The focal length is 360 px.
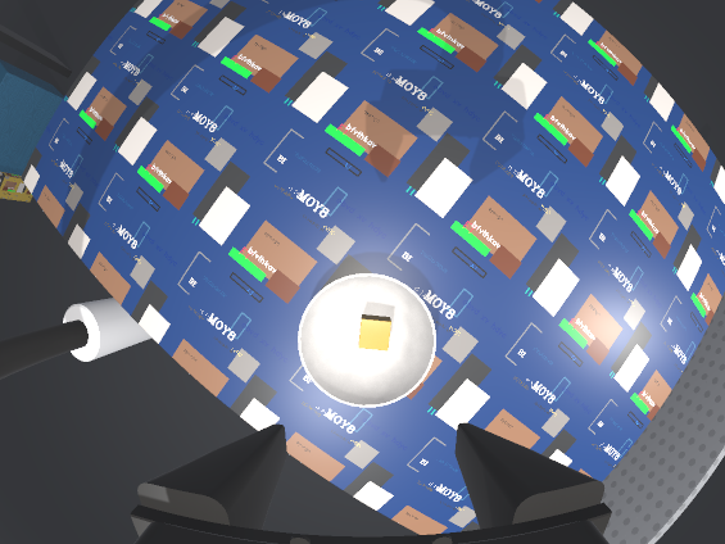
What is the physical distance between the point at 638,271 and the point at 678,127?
0.270m

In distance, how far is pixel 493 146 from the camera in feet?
1.361

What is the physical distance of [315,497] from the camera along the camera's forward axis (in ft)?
4.365

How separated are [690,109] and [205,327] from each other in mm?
2287

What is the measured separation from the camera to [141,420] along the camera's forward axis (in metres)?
1.346

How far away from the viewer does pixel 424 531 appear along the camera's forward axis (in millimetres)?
437

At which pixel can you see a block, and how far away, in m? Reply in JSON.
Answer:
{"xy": [375, 332], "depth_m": 0.390}

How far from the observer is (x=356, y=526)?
133.1 cm

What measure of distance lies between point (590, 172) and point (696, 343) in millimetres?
354

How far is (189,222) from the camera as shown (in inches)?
16.94

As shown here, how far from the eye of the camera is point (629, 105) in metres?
0.404

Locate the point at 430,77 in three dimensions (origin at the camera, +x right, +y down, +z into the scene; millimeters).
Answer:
(88, -251, 414)

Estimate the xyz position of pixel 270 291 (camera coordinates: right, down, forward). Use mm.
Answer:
(-113, 24, 430)

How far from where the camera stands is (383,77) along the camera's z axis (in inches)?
16.37

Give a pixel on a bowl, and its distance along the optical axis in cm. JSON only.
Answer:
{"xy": [340, 340], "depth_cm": 42.5}

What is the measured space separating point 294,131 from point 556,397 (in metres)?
0.491
